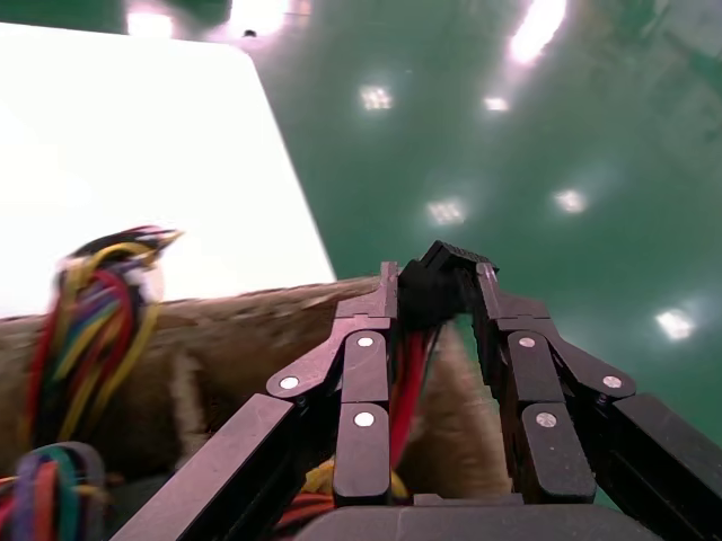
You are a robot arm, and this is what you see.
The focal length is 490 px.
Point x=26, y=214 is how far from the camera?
It's about 21.5 inches away.

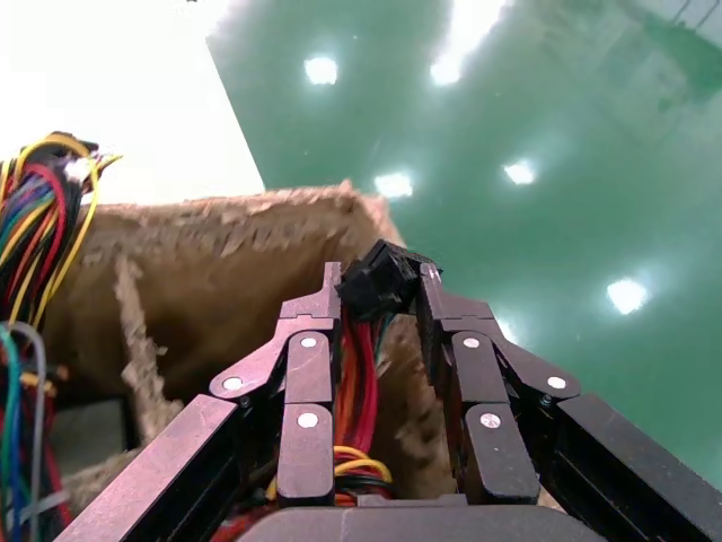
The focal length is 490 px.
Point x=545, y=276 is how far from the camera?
It's about 70.1 inches away.

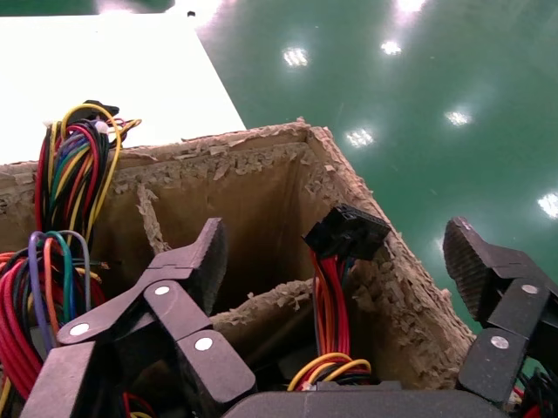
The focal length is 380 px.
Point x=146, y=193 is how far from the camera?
It's about 8.4 inches away.

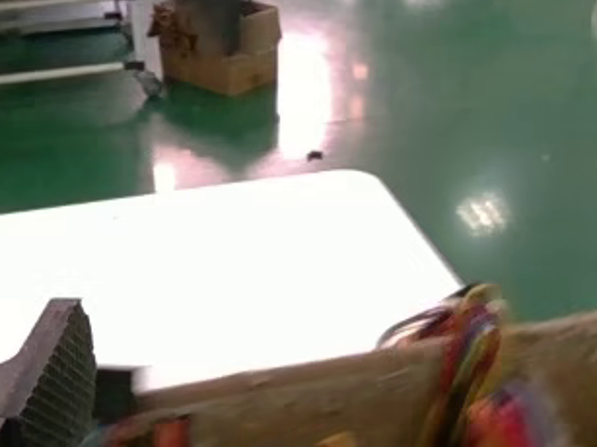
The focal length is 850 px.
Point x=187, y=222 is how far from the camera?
It's about 41.7 inches away.

